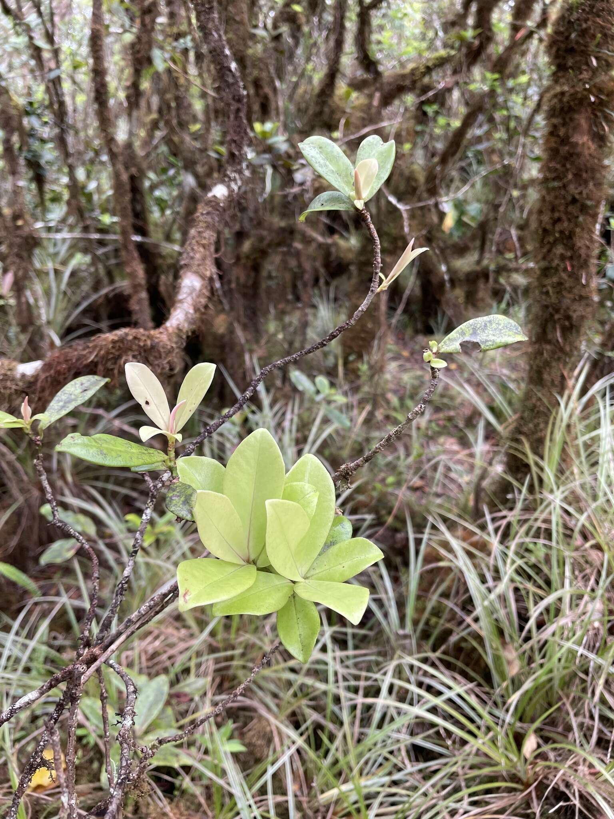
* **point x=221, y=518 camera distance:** 28 cm
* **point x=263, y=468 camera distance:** 30 cm
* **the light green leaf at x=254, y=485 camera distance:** 30 cm
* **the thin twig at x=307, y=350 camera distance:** 32 cm
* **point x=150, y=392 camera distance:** 30 cm
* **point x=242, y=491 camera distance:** 30 cm
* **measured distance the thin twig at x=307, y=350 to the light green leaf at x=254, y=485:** 9 cm
